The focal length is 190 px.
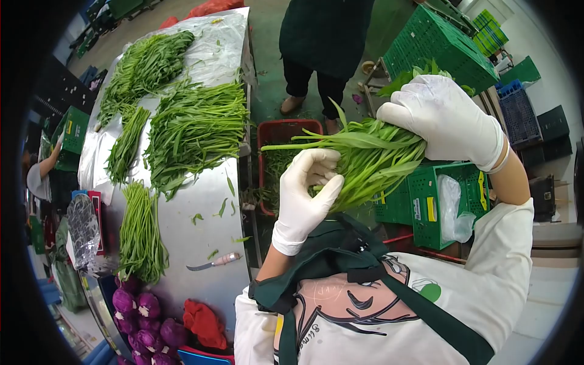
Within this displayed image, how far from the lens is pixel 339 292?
0.719ft

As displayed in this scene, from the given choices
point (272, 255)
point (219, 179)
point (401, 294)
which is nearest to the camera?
point (401, 294)

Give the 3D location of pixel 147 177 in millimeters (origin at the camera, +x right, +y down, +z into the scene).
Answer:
(-599, -31, 521)

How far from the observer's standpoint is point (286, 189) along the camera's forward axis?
0.755ft

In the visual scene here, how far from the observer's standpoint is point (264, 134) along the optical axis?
114.4cm

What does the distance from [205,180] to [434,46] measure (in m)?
1.207

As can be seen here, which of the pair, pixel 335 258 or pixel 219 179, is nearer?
pixel 335 258

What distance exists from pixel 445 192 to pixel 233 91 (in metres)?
0.982

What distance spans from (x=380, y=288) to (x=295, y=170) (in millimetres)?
193

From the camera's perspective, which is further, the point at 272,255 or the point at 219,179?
the point at 219,179

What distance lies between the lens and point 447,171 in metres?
0.966

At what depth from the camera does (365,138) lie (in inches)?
6.75

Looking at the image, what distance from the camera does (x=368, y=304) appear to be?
194 millimetres

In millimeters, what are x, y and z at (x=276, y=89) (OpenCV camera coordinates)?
(-246, -824, 1444)

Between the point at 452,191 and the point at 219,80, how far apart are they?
1.186 m

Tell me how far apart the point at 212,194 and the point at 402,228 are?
134.8 centimetres

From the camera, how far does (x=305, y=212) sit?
0.218 m

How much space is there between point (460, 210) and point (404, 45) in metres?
1.177

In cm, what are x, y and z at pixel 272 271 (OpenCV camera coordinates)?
(-5.4, 14.0, 28.0)

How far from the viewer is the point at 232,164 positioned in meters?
0.561

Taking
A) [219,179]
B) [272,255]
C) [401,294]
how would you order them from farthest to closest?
[219,179]
[272,255]
[401,294]

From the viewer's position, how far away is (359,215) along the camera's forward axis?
140.7cm
